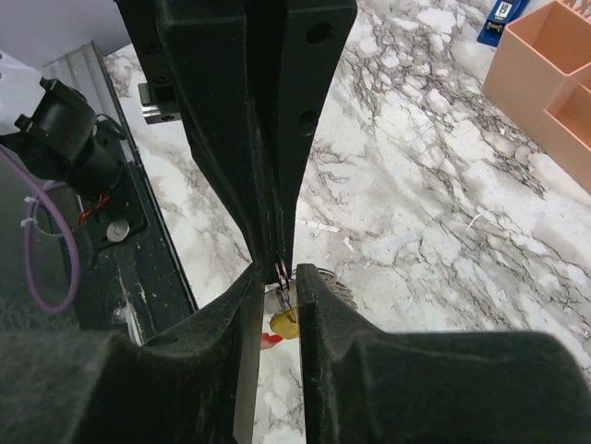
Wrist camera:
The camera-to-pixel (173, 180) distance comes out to 47 centimeters.
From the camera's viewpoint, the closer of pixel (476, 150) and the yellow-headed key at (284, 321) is the yellow-headed key at (284, 321).
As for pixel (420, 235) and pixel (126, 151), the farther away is pixel (126, 151).
